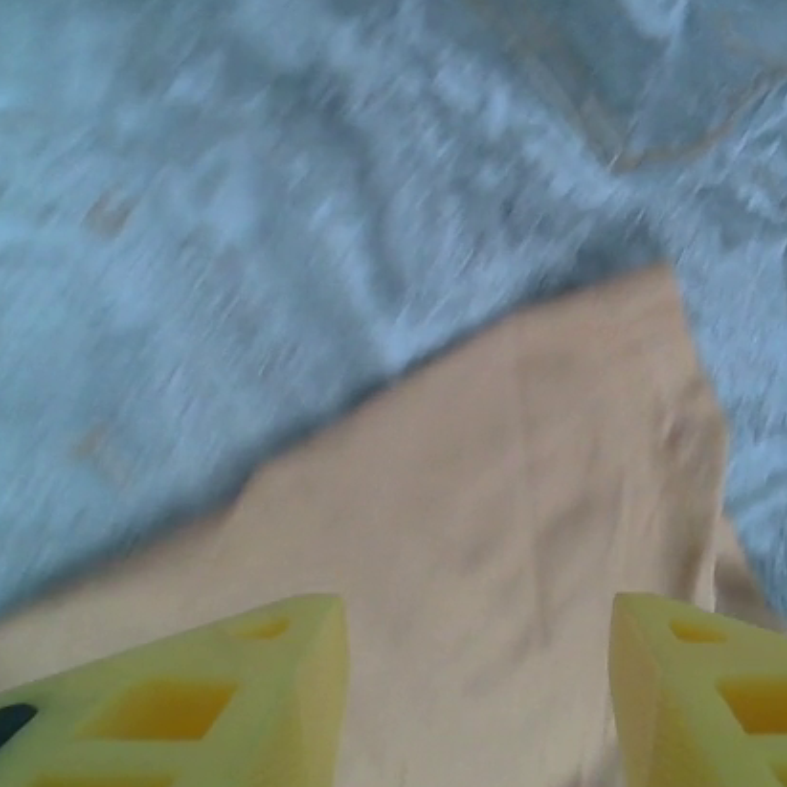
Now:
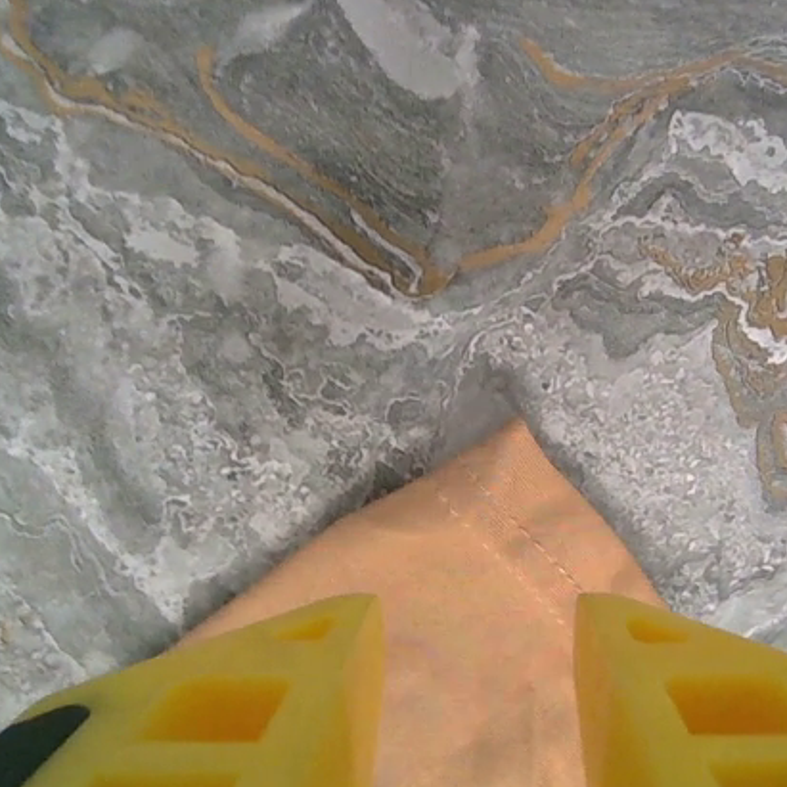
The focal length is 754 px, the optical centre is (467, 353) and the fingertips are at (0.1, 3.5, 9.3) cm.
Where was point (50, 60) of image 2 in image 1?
out of view
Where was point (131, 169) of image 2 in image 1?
[452, 26]
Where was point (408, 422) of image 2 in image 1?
[587, 260]
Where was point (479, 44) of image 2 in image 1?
[687, 7]
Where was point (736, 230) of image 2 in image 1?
out of view
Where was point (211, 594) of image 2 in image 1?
[426, 358]
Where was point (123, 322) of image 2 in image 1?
[415, 141]
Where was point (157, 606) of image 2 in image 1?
[388, 357]
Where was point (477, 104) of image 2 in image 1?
[678, 47]
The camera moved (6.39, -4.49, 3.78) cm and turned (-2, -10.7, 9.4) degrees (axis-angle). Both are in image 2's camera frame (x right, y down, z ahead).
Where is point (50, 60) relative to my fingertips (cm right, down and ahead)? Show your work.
Same point in image 1: out of view, so can't triangulate
Depth by eye ~ 10.8 cm
Right of the camera = (x - centre x) * depth / focal length = (50 - 467) * 10.8 / 754 = -6.0 cm
Down from the camera = (y - centre y) * depth / focal length = (60 - 353) * 10.8 / 754 = -4.2 cm
Offset = (right, down, depth) - fingertips = (-6.0, -4.2, 10.8) - (0.1, 3.5, 9.3) = (-6.1, -7.7, 1.5) cm
Is that point where the fingertips would close? no
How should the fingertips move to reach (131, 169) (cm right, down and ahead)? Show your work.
Same point in image 1: (452, 26)
Lens distortion: small
With the camera's turn undone = (452, 26) rotated by (2, 10.7, -9.4) degrees = (537, -13)
Disparity in x = 537 - 131 = 406 px
Pixels from centre = 537 - 467 = 70 px
Depth = (focal length * move right - pixels from centre * move ahead) / disparity = (754 * 6.39 - 70 * 3.78) / 406 = (4818.06 - 264.6) / 406 = 4553.46 / 406 = 11.2 cm
Right of the camera = (x - centre x) * depth / focal length = (131 - 467) * 11.2 / 754 = -5.0 cm
Down from the camera = (y - centre y) * depth / focal length = (169 - 353) * 11.2 / 754 = -2.7 cm
Offset = (right, down, depth) - fingertips = (-5.0, -2.7, 11.2) - (0.1, 3.5, 9.3) = (-5.1, -6.2, 1.9) cm
Is that point where the fingertips would close? no
